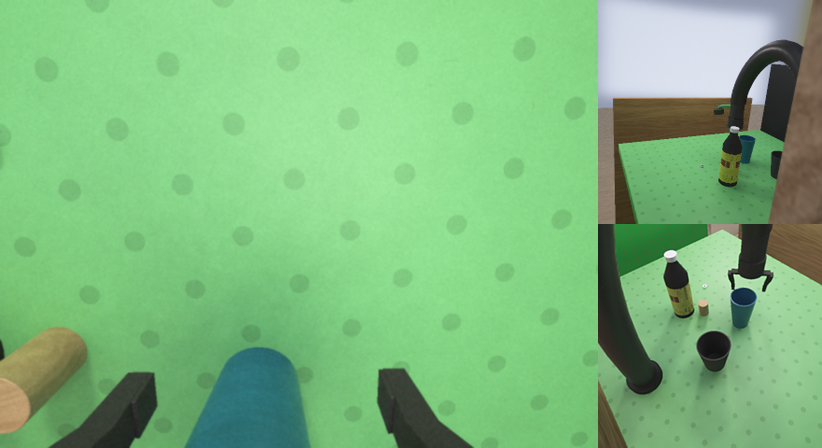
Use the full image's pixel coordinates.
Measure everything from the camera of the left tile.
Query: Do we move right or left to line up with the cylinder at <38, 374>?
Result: Left.
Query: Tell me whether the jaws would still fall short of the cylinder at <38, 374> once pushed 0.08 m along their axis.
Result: No.
